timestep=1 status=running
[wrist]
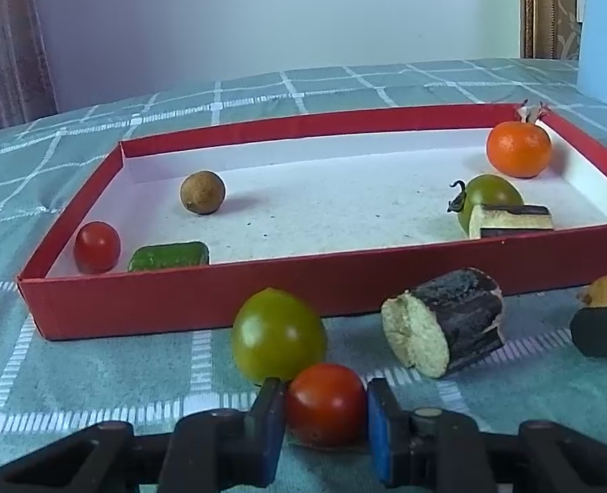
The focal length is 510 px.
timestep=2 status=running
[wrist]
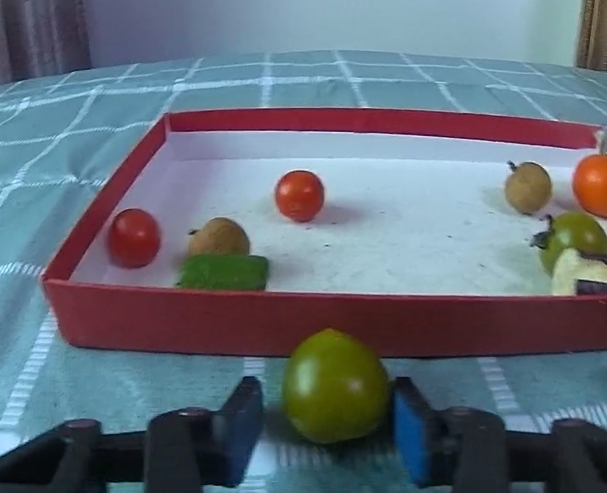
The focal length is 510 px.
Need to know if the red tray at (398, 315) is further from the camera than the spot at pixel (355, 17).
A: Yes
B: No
B
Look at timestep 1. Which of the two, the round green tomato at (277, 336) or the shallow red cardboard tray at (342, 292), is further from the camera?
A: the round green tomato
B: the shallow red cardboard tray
B
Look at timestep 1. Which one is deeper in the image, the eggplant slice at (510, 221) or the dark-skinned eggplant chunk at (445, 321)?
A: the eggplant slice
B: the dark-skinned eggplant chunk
A
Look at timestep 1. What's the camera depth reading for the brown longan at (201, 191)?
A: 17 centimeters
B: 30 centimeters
B
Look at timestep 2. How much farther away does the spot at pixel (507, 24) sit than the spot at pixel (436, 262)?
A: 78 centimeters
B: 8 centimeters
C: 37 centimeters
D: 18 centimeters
A
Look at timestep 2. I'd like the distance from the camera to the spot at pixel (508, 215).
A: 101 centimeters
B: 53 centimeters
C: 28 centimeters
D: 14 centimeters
C
